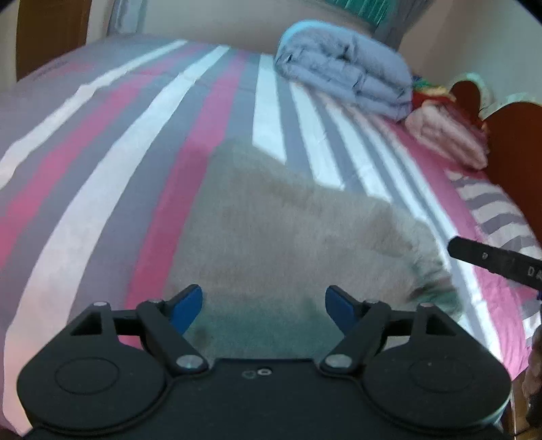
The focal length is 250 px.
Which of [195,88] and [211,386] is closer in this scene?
[211,386]

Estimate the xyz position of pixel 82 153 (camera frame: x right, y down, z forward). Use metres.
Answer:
(-0.246, -0.103, 0.266)

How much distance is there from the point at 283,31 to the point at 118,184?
162.0 cm

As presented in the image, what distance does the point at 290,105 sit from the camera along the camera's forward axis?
1.865 feet

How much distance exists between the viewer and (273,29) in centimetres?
125.2

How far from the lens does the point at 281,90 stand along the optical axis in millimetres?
633

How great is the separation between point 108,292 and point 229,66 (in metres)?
0.769

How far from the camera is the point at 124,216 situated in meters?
0.232

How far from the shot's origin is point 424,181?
1.856 ft

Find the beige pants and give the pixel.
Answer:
(288, 237)

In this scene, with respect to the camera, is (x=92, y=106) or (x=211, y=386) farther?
(x=92, y=106)

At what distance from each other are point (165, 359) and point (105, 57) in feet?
3.019

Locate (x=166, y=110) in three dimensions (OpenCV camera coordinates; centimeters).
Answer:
(-17.5, -21.4, 39.5)

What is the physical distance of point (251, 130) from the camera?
422 mm

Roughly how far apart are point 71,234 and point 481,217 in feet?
3.164

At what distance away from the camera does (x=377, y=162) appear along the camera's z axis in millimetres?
509

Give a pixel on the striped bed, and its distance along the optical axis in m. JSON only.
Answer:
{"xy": [101, 176], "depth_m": 0.253}

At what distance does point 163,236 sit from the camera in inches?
9.19

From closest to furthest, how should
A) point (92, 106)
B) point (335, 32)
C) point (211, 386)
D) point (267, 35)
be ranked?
point (211, 386) < point (92, 106) < point (335, 32) < point (267, 35)
